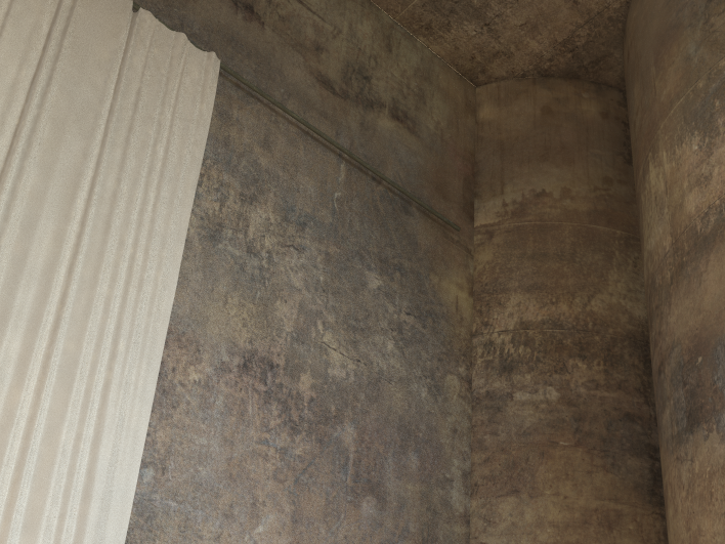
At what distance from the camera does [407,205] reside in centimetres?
1106

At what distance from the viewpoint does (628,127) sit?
12.9 meters

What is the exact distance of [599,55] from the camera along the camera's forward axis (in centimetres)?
1289

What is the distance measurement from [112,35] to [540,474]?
6.08 metres

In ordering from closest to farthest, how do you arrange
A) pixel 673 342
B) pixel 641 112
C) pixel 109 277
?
1. pixel 109 277
2. pixel 673 342
3. pixel 641 112

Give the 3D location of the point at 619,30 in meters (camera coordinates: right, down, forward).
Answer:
(3.31, -3.06, 12.57)

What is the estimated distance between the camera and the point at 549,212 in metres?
11.7

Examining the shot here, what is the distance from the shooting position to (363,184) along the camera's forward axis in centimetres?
1064

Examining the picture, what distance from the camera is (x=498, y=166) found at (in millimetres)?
12356

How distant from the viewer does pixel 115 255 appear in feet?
24.8

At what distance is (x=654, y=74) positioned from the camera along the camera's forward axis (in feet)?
35.5

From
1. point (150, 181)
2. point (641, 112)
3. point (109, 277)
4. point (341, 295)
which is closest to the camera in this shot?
point (109, 277)

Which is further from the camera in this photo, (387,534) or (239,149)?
(239,149)

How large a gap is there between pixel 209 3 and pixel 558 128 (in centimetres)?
499

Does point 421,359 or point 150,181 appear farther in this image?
point 421,359

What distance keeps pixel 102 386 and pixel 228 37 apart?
4639 mm

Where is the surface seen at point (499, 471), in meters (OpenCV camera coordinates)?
(1.49, 2.15, 9.64)

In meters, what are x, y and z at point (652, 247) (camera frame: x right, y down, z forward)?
(3.10, -0.24, 9.98)

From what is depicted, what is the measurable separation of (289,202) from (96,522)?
4.32 meters

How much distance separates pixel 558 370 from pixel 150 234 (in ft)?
16.2

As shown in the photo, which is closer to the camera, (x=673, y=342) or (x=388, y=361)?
(x=673, y=342)

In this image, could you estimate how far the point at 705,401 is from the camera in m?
8.03

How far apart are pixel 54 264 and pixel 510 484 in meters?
5.23
